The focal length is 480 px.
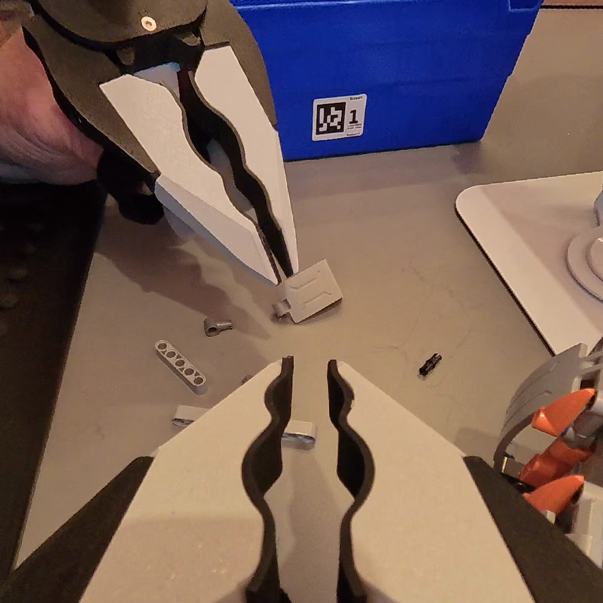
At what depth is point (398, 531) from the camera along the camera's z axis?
0.233 feet

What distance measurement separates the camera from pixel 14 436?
211 millimetres

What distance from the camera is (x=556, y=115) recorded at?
1.594 ft

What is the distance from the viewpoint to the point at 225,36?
9.82 inches

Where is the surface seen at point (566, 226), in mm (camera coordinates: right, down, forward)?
(186, -44, 356)

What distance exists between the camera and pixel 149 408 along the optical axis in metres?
0.241

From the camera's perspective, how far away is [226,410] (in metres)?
0.105

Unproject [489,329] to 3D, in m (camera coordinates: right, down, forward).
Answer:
(0.111, 0.022, 0.286)

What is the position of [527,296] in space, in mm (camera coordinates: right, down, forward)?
(139, 3, 303)

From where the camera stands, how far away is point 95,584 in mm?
62

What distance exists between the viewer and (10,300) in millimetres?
267

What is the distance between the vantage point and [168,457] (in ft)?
0.292
